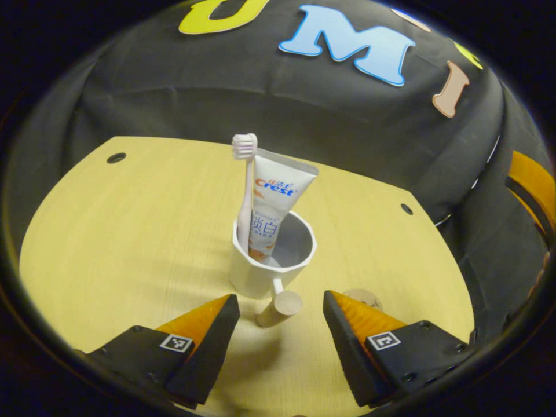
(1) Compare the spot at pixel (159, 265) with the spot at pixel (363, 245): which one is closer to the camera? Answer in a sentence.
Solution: Between the spot at pixel (159, 265) and the spot at pixel (363, 245), the one that comes first in depth is the spot at pixel (159, 265).
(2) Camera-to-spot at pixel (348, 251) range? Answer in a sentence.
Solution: Relative to the camera, the spot at pixel (348, 251) sits at a depth of 0.323 m.
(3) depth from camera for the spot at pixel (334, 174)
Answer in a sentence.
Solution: The range from the camera to the spot at pixel (334, 174) is 0.556 m.
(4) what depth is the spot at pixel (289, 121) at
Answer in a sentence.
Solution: The camera is separated from the spot at pixel (289, 121) by 0.482 m.
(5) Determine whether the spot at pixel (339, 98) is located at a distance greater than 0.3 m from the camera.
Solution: Yes.
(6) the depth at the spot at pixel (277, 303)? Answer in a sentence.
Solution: The spot at pixel (277, 303) appears at a camera distance of 0.124 m.
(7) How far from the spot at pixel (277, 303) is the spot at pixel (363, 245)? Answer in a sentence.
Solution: The actual distance between the spot at pixel (363, 245) and the spot at pixel (277, 303) is close to 0.282 m.
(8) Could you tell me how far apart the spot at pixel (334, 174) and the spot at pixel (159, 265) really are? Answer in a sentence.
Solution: Going straight from the spot at pixel (334, 174) to the spot at pixel (159, 265) covers 0.530 m.
